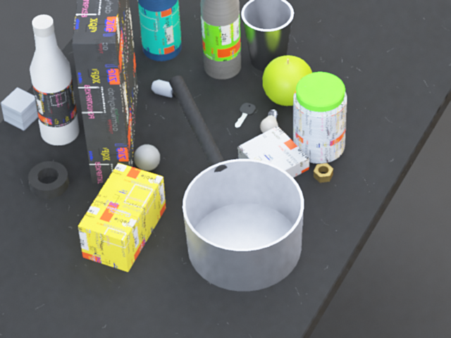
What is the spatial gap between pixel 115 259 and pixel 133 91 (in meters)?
0.309

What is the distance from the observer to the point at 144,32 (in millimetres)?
2466

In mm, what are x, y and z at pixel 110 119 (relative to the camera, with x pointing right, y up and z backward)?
(-166, 72, -2220)

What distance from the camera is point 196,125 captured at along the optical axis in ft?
7.391

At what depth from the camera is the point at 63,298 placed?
2.182m

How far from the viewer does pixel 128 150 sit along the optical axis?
2.287 meters

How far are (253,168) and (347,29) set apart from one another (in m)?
0.417

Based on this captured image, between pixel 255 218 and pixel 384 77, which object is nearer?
pixel 255 218

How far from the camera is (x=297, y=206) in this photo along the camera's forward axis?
2.208 m

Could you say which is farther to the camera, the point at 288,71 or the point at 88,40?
the point at 288,71

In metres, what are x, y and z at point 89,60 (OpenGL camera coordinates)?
(-0.189, 0.151, -2.132)

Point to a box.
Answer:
(106, 83)

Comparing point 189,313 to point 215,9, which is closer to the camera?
point 189,313

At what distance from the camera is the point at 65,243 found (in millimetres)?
2249

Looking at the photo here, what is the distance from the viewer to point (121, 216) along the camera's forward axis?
7.173 feet

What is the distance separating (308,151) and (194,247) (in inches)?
10.50

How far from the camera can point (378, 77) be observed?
2460 millimetres

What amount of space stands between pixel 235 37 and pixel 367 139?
26.3 cm
